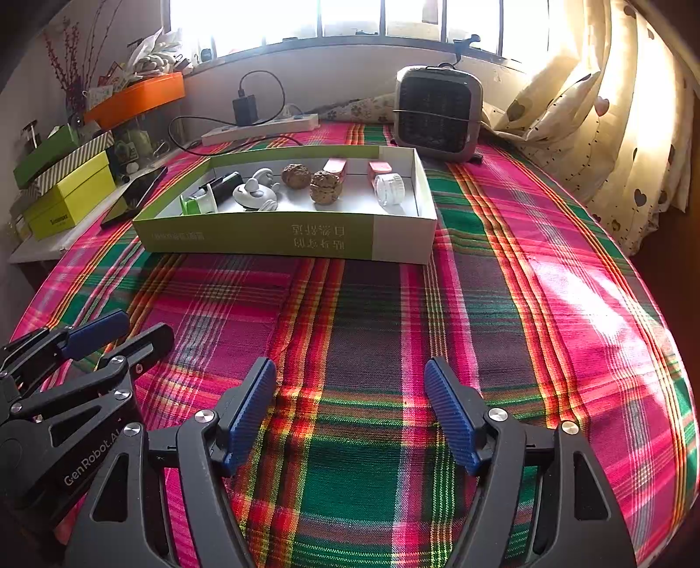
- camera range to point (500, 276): 166 millimeters
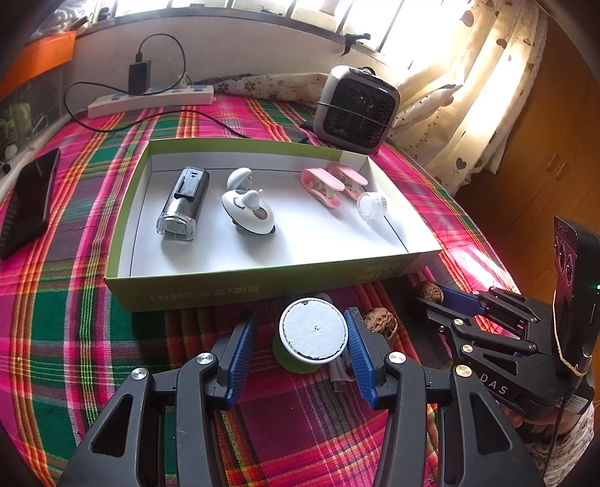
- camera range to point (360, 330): 97 millimeters
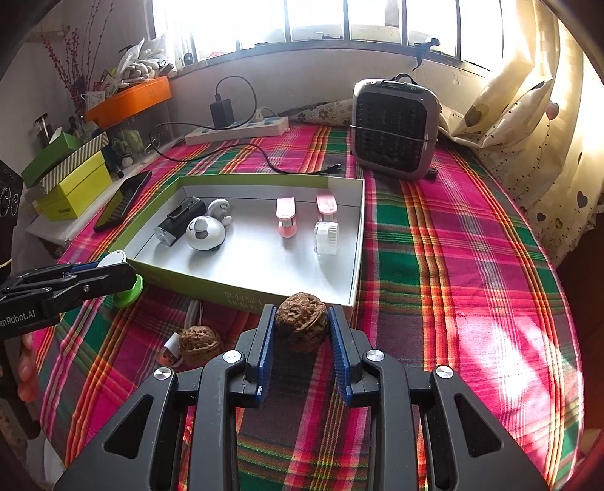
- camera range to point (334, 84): 445 millimeters
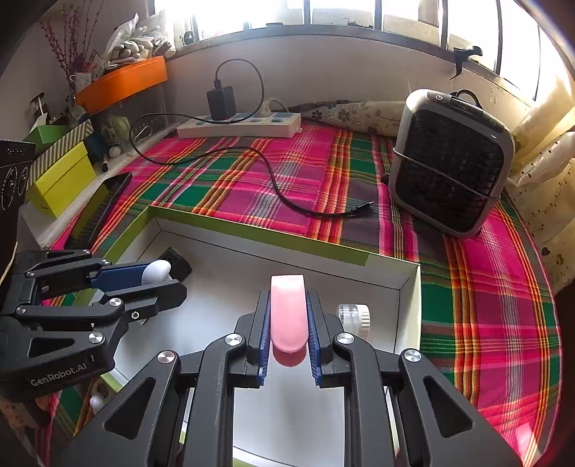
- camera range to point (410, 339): 105 millimeters
